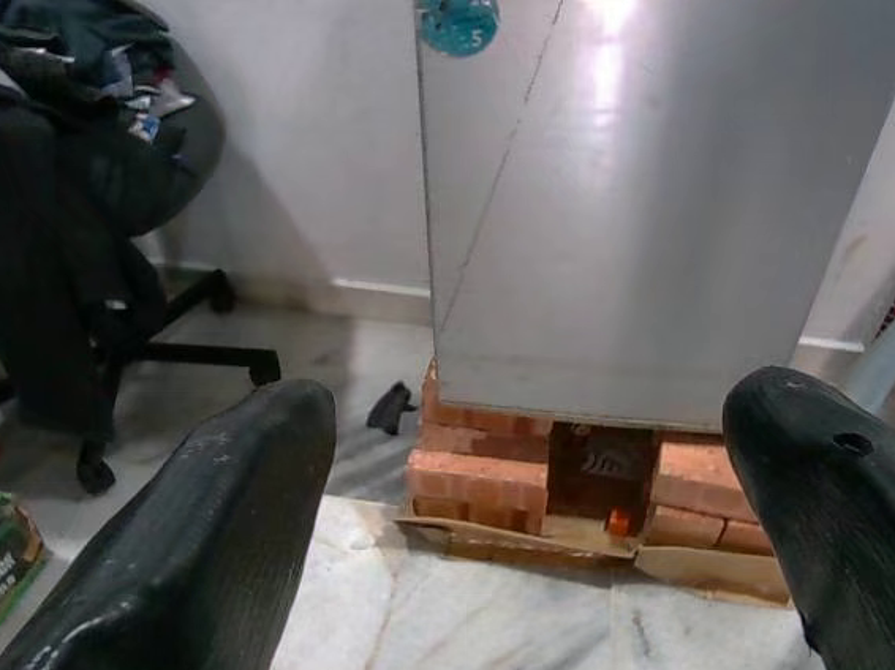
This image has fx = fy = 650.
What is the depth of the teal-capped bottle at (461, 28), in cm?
60.8
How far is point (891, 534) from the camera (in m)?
0.07
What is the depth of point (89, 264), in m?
0.82
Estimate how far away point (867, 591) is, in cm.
6.8
